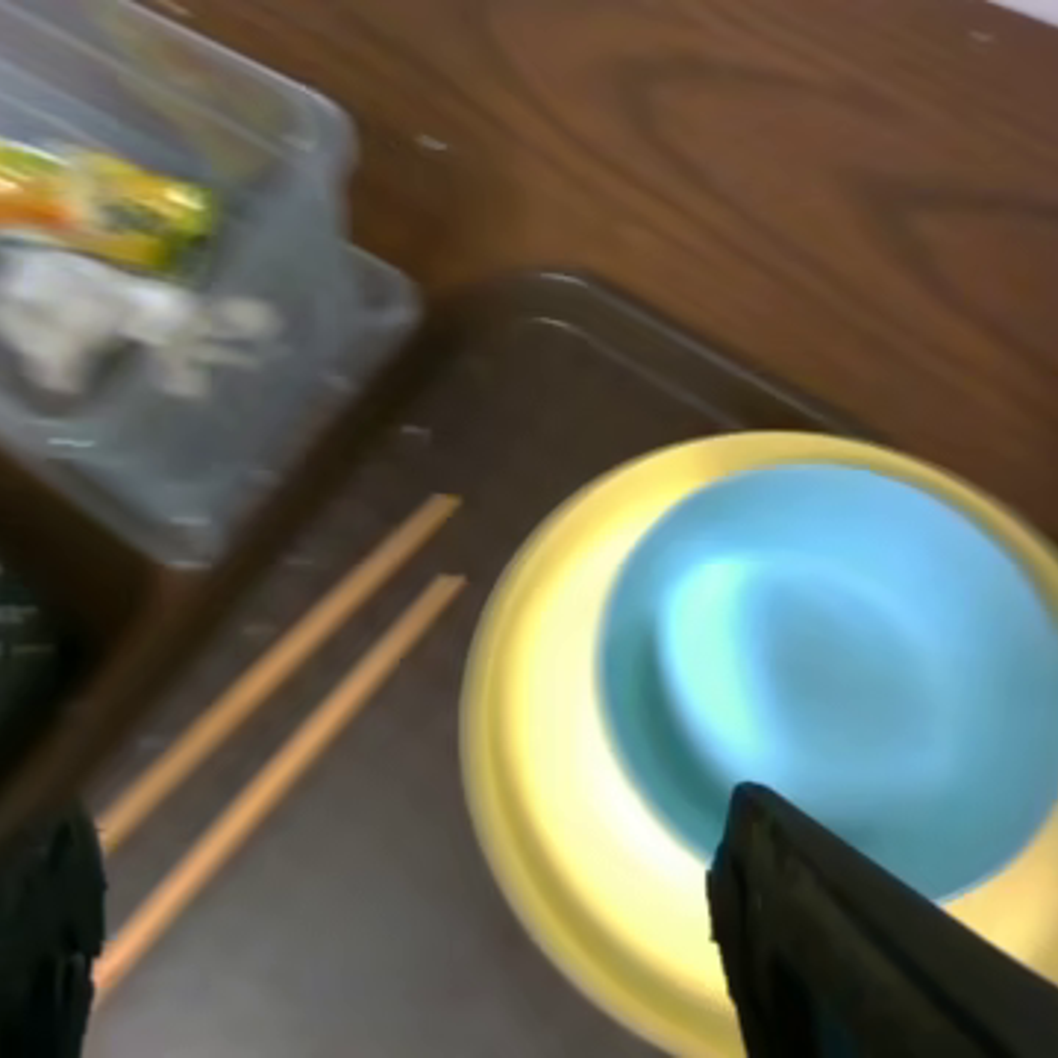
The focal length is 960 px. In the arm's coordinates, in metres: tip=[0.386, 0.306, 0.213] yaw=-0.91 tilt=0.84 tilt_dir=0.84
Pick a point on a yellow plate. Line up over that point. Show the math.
Yellow plate: at (598, 871)
Spot straight below the gripper: (524, 906)
Error right in the image ≈ 0.022 m
Error up in the image ≈ 0.011 m
Image right, in the arm's axes = (cos(yaw), sin(yaw)) = (cos(-0.91), sin(-0.91)) = (0.614, -0.790)
Image up, in the arm's axes = (-sin(yaw), cos(yaw)) = (0.790, 0.614)
Move = error right × image right + error up × image up = 0.022 × (0.614, -0.790) + 0.011 × (0.790, 0.614) = (0.022, -0.011) m
Target = tip + move = (0.386, 0.306) + (0.022, -0.011) = (0.408, 0.295) m
Distance to move = √(0.022² + (-0.011)²) = 0.025 m
Already lined up (within 0.02 m)? 0.025 ≥ 0.02, so no
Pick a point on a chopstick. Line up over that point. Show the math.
Chopstick: at (265, 792)
Spot straight below the gripper: (524, 906)
Error right in the image ≈ -0.082 m
Error up in the image ≈ 0.035 m
Image right, in the arm's axes = (cos(yaw), sin(yaw)) = (cos(-0.91), sin(-0.91)) = (0.614, -0.790)
Image up, in the arm's axes = (-sin(yaw), cos(yaw)) = (0.790, 0.614)
Move = error right × image right + error up × image up = -0.082 × (0.614, -0.790) + 0.035 × (0.790, 0.614) = (-0.023, 0.086) m
Target = tip + move = (0.386, 0.306) + (-0.023, 0.086) = (0.363, 0.392) m
Distance to move = √((-0.023)² + 0.086²) = 0.089 m
Already lined up (within 0.02 m)? 0.089 ≥ 0.02, so no
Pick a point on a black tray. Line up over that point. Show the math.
Black tray: at (351, 950)
Spot straight below the gripper: (524, 906)
Error right in the image ≈ -0.054 m
Error up in the image ≈ -0.012 m
Image right, in the arm's axes = (cos(yaw), sin(yaw)) = (cos(-0.91), sin(-0.91)) = (0.614, -0.790)
Image up, in the arm's axes = (-sin(yaw), cos(yaw)) = (0.790, 0.614)
Move = error right × image right + error up × image up = -0.054 × (0.614, -0.790) + (-0.012) × (0.790, 0.614) = (-0.043, 0.035) m
Target = tip + move = (0.386, 0.306) + (-0.043, 0.035) = (0.343, 0.341) m
Distance to move = √((-0.043)² + 0.035²) = 0.055 m
Already lined up (within 0.02 m)? 0.055 ≥ 0.02, so no
